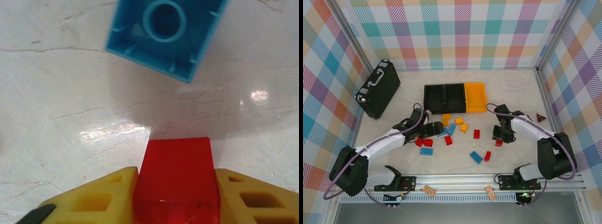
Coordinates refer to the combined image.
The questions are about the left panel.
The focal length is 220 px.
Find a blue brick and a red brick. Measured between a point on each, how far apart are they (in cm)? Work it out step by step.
Blue brick: pixel (167, 19), depth ≈ 8.7 cm
Red brick: pixel (175, 159), depth ≈ 9.6 cm
Offset in the image plane ≈ 5.8 cm
Depth offset = 9.6 - 8.7 = 0.9 cm
Straight-line distance = √(offset in the image plane² + depth offset²) = √(5.8² + 0.9²) = 5.9 cm
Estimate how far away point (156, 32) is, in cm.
7.5
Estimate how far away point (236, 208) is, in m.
0.060
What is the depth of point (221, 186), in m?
0.073
